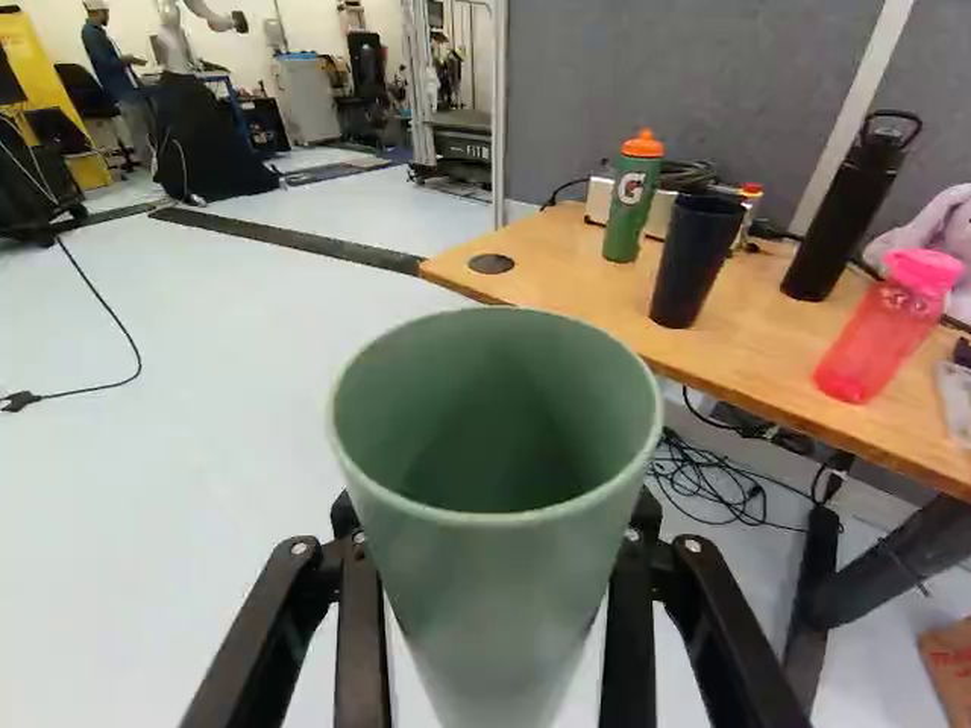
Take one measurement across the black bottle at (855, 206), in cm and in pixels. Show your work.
Real size ≈ 6.9 cm
Endpoints: (827, 192), (873, 216)
Size in pixels = sqrt((873 - 827)^2 + (216 - 192)^2) = 52 px
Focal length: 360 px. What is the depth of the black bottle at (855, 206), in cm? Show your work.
Distance = focal length * real size / size in pixels = 360 * 6.9 / 52 = 47.8 cm
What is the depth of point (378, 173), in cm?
418.4
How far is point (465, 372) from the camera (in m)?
0.117
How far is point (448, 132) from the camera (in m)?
3.334
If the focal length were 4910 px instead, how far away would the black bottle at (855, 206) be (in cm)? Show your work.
Distance = focal length * real size / size in pixels = 4910 * 6.9 / 52 = 651.5 cm
